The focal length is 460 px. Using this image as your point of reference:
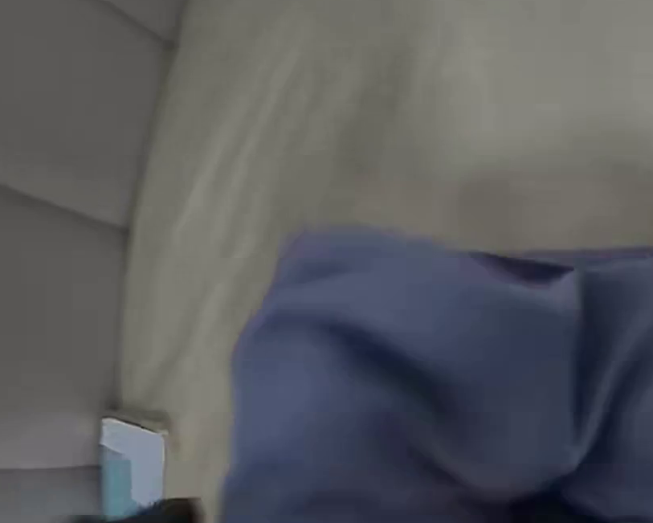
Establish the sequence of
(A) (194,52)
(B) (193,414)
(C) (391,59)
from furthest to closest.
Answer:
(A) (194,52), (B) (193,414), (C) (391,59)

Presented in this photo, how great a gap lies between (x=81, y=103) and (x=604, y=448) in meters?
0.317

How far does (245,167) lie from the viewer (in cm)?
22.1

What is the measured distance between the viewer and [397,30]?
0.603ft

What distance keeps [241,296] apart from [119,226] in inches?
5.09

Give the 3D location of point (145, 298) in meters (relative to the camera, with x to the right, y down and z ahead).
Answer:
(-0.105, 0.020, 0.252)

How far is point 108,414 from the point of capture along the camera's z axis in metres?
0.247

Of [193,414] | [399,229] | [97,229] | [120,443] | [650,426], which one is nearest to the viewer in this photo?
[650,426]

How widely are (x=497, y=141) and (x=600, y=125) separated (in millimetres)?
35

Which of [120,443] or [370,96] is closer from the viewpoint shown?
[370,96]

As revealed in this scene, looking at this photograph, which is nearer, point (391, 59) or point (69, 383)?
point (391, 59)

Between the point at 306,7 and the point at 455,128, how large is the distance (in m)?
0.131

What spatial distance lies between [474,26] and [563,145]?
2.58 inches

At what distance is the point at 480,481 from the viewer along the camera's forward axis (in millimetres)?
82

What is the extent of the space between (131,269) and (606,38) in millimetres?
272

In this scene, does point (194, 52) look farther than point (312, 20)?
Yes

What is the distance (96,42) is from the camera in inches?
10.59

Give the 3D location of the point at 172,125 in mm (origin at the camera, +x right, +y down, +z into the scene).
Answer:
(-101, -90, 282)

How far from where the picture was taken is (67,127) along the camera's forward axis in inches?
9.91

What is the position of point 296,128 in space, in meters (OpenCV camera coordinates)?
(-0.014, -0.061, 0.205)

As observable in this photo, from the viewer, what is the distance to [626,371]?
0.275 ft

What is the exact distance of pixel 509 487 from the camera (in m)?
0.081

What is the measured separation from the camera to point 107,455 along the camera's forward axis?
23.6cm
